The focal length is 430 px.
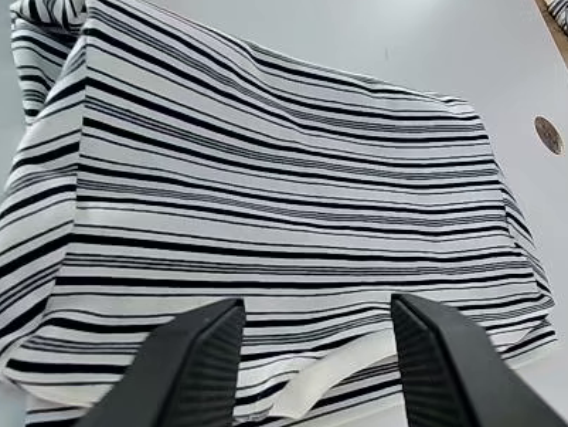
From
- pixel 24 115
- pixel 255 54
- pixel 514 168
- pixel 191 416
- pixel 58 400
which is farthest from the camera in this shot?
pixel 514 168

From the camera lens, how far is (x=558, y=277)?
321mm

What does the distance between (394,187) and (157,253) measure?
0.158 meters

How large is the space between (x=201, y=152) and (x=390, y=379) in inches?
6.02

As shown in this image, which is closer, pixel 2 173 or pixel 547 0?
pixel 2 173

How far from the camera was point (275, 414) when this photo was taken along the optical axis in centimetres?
18.7

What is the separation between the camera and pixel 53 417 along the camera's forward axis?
160 millimetres

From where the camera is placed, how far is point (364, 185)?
271mm

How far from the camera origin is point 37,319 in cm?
16.6

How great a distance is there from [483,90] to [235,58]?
0.259 meters

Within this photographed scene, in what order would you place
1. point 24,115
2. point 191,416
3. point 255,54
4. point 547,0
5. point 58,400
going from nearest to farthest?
point 191,416
point 58,400
point 24,115
point 255,54
point 547,0

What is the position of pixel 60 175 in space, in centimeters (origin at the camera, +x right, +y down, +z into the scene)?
(-9.1, -1.5, 19.3)

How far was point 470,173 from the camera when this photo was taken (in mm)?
322

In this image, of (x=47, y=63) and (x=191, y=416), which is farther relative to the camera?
(x=47, y=63)

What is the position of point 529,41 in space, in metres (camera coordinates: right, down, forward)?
(0.292, -0.204, 0.506)

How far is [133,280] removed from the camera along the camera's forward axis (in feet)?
0.612

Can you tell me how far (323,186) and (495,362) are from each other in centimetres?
19.7

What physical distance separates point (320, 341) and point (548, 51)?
512mm

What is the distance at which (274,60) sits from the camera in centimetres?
28.8

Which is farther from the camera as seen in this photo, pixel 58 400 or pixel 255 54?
pixel 255 54

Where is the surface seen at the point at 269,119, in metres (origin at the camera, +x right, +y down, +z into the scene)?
(-0.008, -0.054, 0.261)

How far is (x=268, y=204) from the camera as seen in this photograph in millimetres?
233

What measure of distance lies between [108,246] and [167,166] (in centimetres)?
4.9
